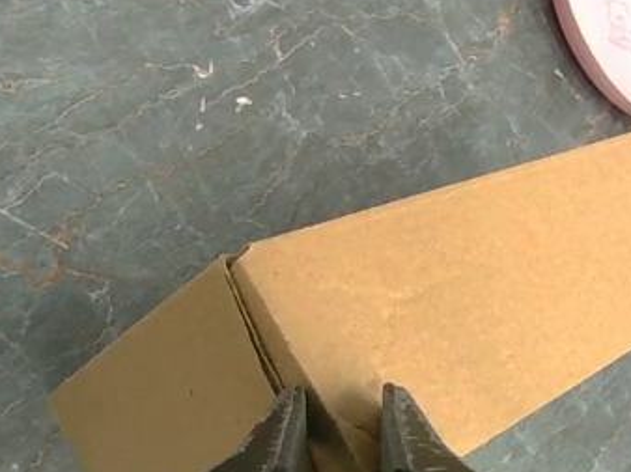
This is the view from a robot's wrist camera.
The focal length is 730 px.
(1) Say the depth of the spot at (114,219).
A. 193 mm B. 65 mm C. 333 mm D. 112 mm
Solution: C.
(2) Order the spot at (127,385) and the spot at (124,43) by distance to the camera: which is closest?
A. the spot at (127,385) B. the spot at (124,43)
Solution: A.
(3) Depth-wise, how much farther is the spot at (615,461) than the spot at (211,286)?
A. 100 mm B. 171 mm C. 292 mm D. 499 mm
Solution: C.
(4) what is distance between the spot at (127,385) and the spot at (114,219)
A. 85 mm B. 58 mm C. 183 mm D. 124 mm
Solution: D.
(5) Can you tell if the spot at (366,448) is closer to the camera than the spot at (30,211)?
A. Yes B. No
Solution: A.
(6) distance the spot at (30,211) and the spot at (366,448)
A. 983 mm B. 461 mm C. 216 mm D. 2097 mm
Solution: C.
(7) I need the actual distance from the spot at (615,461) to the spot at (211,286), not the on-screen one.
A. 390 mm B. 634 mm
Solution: A.
